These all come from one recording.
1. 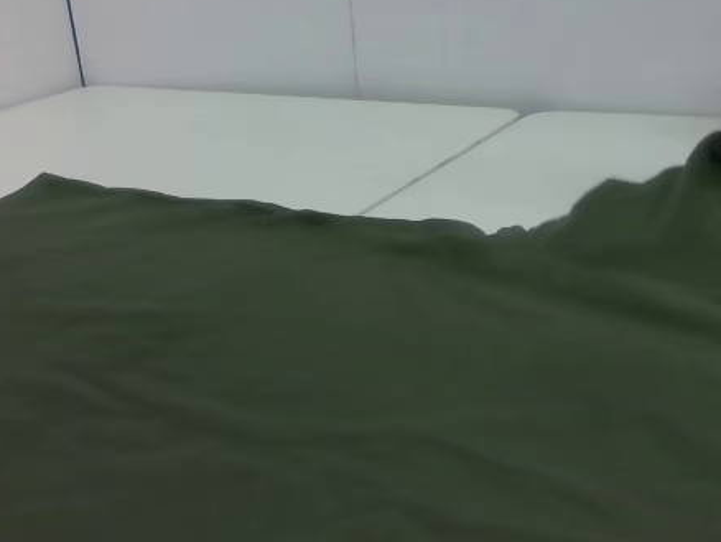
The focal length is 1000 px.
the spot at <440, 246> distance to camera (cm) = 60
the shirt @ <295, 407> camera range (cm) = 44
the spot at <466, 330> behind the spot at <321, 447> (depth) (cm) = 9
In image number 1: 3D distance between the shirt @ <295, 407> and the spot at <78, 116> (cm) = 68
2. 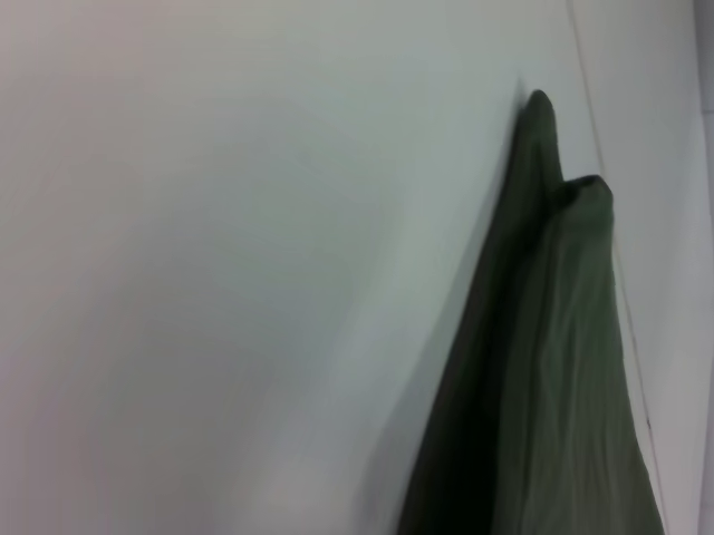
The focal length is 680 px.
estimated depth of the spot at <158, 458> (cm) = 12
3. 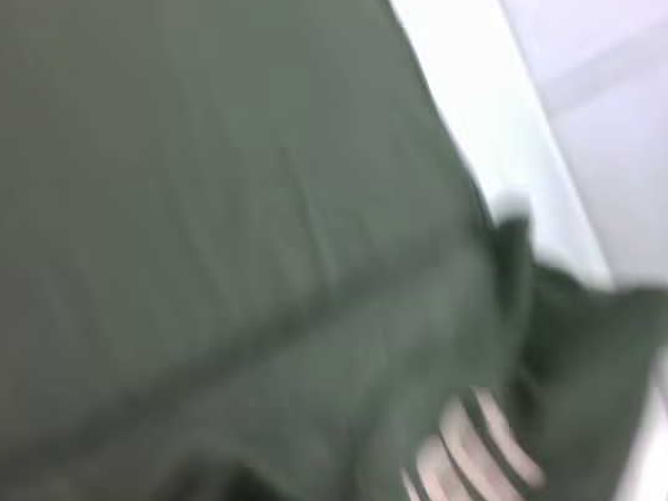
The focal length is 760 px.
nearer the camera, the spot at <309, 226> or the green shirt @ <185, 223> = green shirt @ <185, 223>
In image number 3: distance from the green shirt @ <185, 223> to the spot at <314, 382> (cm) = 9
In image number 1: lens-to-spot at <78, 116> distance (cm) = 103
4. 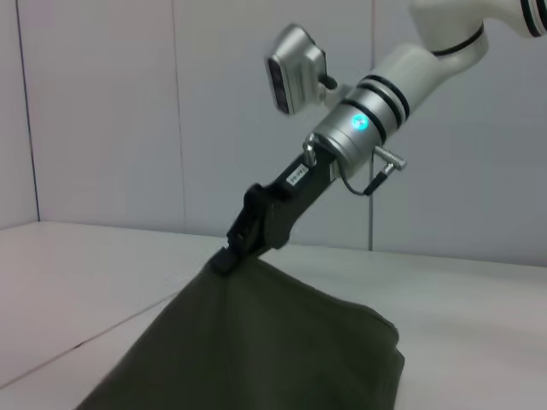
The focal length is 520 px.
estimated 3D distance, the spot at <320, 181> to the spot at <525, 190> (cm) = 43
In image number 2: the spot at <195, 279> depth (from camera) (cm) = 13
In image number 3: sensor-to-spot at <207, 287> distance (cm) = 29
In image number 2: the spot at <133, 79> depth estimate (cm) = 12
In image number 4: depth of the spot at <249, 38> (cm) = 90
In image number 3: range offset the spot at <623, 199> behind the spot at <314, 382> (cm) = 52
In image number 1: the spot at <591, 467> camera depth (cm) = 39
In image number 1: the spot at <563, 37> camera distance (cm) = 89
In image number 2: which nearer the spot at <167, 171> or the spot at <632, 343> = spot at <167, 171>
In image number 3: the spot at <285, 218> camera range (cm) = 36
